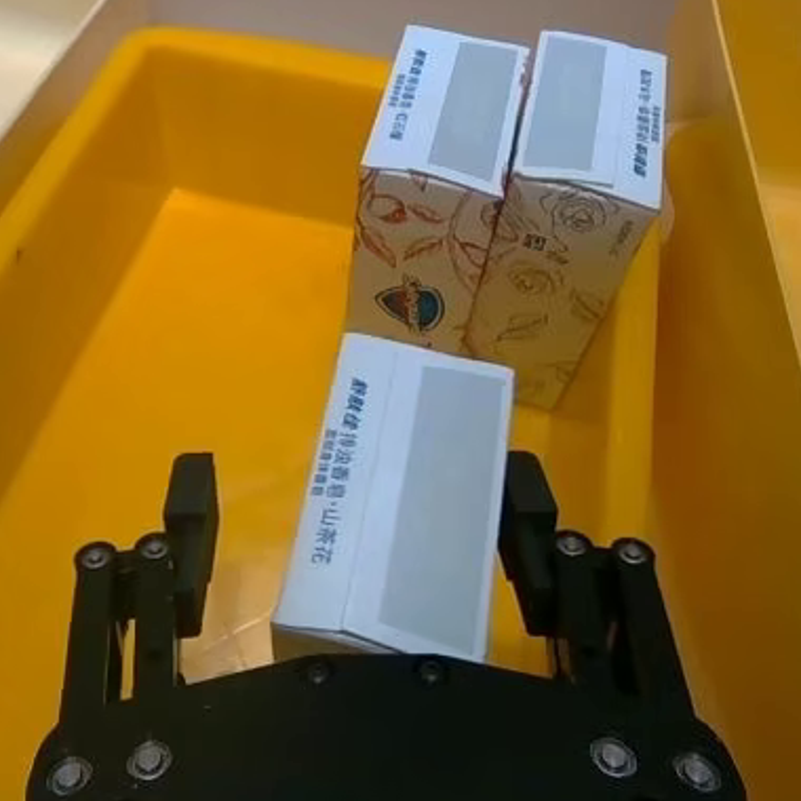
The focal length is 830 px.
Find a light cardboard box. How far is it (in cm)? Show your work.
Location: (395, 544)
Edges: (306, 495), (497, 514)
Apparent size = sqrt((497 - 306)^2 + (514 - 495)^2) = 192 px
True size ≈ 3.6 cm
Depth = focal length * true size / apparent size = 830 * 3.6 / 192 = 15.6 cm
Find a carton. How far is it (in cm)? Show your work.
Location: (441, 140)
Edges: (362, 174), (500, 203)
Apparent size = sqrt((500 - 362)^2 + (203 - 174)^2) = 141 px
True size ≈ 3.4 cm
Depth = focal length * true size / apparent size = 830 * 3.4 / 141 = 20.0 cm
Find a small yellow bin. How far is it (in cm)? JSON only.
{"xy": [146, 308], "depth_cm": 29.7}
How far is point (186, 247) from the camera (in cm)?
31.4
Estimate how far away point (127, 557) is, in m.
0.147
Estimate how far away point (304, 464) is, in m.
0.262
